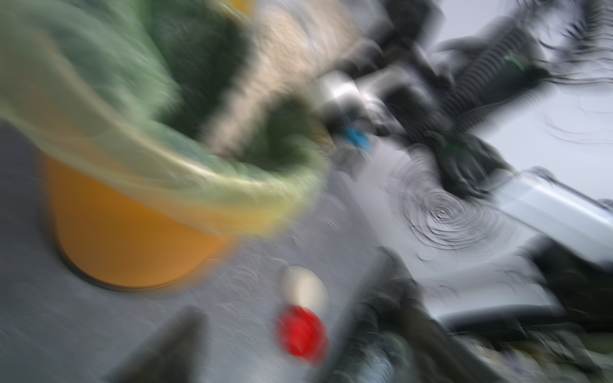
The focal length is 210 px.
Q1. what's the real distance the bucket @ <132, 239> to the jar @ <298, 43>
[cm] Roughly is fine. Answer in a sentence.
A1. Measured point to point, the bucket @ <132, 239> and the jar @ <298, 43> are 20 cm apart.

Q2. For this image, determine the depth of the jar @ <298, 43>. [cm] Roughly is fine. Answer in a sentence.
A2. The distance from the camera to the jar @ <298, 43> is 16 cm.

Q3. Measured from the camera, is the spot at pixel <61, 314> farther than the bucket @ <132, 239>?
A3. Yes

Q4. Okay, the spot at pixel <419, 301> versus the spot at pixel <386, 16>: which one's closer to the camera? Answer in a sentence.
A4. Of the spot at pixel <419, 301> and the spot at pixel <386, 16>, the shallower in depth is the spot at pixel <386, 16>.

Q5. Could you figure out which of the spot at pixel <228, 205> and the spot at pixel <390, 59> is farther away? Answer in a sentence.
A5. In terms of distance to the camera, between the spot at pixel <228, 205> and the spot at pixel <390, 59> the larger belongs to the spot at pixel <390, 59>.

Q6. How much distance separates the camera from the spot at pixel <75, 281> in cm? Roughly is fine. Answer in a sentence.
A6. The distance between the lens and the spot at pixel <75, 281> is 25 cm.

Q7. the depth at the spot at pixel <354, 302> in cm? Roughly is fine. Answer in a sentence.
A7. Looking through the camera, the spot at pixel <354, 302> is about 54 cm away.

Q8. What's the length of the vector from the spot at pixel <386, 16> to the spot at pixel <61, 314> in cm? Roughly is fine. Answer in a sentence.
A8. A string stretched from the spot at pixel <386, 16> to the spot at pixel <61, 314> would measure 43 cm.

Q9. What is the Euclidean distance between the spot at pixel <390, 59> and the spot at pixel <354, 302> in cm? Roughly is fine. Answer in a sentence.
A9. Taking depth into account, the spot at pixel <390, 59> and the spot at pixel <354, 302> are 51 cm apart.

